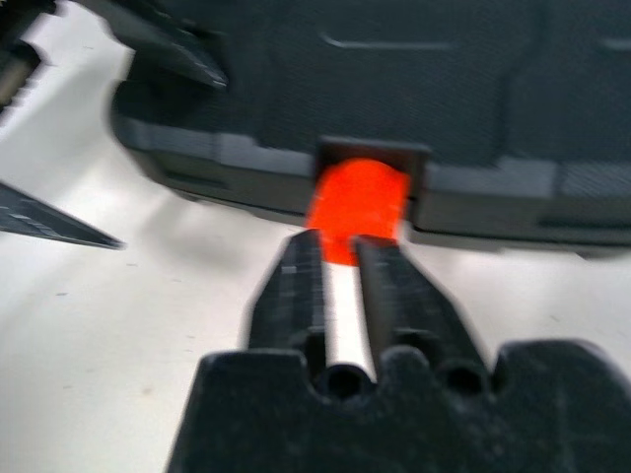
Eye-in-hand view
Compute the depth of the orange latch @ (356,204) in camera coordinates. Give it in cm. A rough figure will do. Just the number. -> 13
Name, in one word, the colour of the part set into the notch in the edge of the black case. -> Orange
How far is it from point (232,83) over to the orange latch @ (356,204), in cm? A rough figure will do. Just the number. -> 7
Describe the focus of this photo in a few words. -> Soft and blurry
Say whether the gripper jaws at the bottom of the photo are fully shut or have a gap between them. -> The gripper jaws have a gap between them.
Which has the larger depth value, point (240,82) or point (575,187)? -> point (240,82)
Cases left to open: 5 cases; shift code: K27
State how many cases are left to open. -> There are 5 cases left to open.
